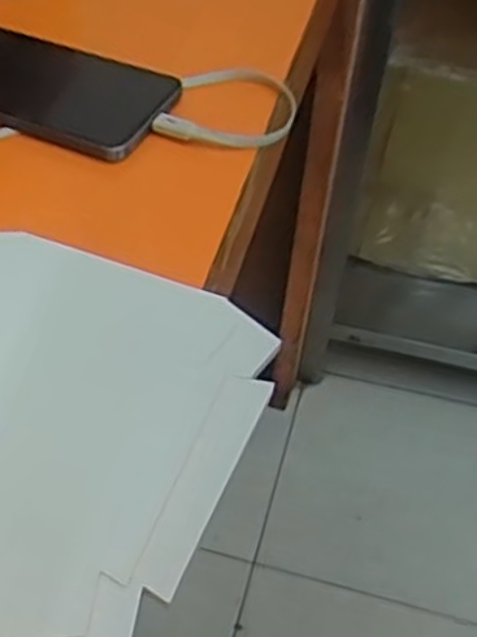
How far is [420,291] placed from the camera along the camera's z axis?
1.36m

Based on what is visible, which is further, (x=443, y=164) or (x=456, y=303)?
(x=456, y=303)

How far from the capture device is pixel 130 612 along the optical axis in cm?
27.8

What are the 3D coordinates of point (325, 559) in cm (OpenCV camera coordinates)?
(12.2, 34.1, 117.7)

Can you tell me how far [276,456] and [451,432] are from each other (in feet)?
0.90

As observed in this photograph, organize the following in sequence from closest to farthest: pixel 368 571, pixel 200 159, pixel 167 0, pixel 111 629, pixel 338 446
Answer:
pixel 111 629 → pixel 200 159 → pixel 167 0 → pixel 368 571 → pixel 338 446

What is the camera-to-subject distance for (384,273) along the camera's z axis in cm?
135.7

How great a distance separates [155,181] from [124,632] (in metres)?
0.28

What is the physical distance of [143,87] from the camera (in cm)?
49.7

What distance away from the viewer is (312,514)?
4.018ft

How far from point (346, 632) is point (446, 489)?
0.925 feet

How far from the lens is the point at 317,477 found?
1.27 meters

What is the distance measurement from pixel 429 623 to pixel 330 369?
42.6 centimetres

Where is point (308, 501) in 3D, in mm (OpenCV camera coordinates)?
(103, 272, 1242)

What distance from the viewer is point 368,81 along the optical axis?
4.356ft

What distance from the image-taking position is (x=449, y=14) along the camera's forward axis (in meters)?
1.32

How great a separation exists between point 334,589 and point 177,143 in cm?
83.7

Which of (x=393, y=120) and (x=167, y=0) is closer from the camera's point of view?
(x=167, y=0)

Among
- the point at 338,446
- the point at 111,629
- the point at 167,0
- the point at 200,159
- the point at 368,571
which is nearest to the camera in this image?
the point at 111,629

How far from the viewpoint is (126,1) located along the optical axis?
1.06 meters

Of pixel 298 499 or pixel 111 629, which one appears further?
pixel 298 499

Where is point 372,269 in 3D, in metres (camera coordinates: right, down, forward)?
(0.203, -0.071, 1.349)

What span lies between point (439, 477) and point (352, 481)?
0.424 feet
